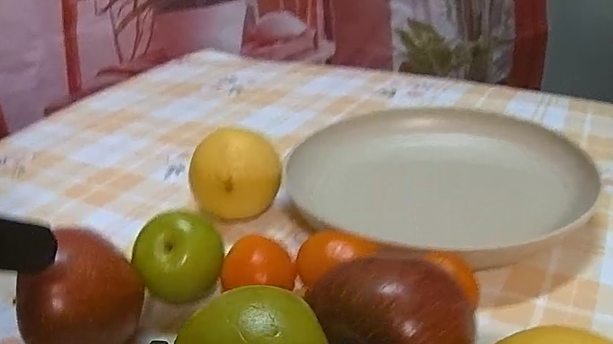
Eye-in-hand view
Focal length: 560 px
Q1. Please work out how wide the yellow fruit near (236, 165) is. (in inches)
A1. 2.1 in

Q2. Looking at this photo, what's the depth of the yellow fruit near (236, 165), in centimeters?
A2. 31.6 cm

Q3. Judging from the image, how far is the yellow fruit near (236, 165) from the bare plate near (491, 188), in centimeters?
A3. 16.0 cm

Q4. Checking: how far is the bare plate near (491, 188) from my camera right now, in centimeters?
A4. 33.1 cm

